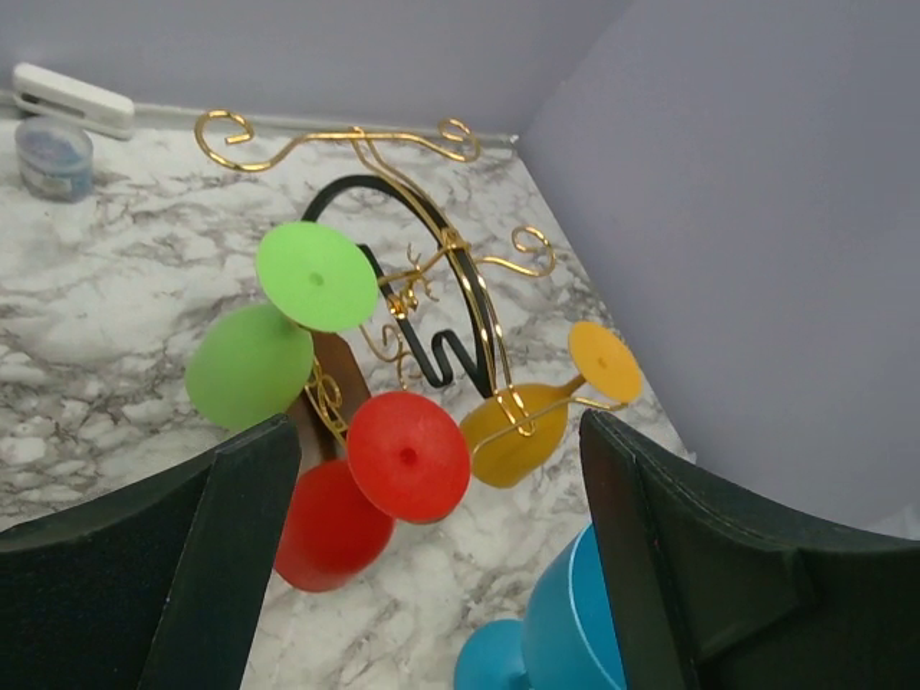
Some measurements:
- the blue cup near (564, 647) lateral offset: 1.7in right
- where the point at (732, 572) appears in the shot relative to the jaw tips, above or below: below
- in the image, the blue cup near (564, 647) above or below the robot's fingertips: below
